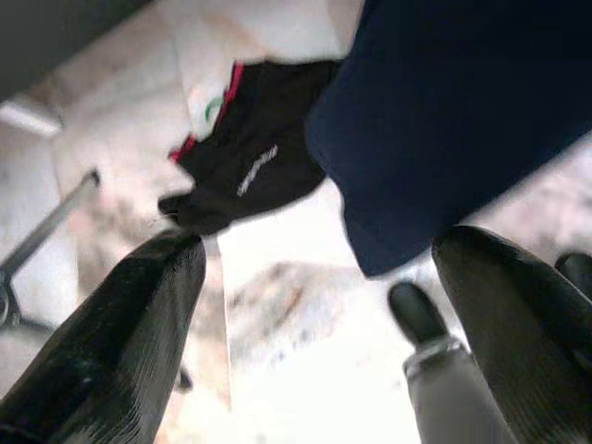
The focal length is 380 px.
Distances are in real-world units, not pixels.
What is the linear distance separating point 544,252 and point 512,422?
0.664m

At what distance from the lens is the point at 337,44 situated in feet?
2.285

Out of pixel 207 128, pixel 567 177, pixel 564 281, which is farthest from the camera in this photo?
pixel 207 128

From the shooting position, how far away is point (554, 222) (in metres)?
0.623

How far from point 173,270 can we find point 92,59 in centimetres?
94.8

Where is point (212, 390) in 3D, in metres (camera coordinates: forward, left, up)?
(0.717, 0.173, -0.330)

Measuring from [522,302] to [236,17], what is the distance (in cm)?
84.3

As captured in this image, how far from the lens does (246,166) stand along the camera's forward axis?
700 mm

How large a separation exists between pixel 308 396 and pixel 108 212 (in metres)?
0.551

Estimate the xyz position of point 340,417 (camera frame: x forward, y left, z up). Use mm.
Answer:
(674, -70, -358)

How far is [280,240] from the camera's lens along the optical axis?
2.296ft

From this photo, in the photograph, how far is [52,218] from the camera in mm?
643

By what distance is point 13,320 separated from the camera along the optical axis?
0.470 meters

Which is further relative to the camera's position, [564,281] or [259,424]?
[259,424]

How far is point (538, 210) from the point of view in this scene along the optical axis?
627 mm

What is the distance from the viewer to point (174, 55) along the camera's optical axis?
0.794 meters

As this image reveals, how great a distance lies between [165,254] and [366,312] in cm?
63.2

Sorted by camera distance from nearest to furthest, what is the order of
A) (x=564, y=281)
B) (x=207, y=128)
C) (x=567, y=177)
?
(x=564, y=281), (x=567, y=177), (x=207, y=128)

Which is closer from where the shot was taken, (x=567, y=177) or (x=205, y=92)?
(x=567, y=177)

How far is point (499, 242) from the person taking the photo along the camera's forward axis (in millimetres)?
84

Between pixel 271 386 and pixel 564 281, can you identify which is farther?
pixel 271 386

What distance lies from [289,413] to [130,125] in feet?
2.197

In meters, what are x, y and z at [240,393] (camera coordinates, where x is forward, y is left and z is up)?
(0.708, 0.116, -0.330)
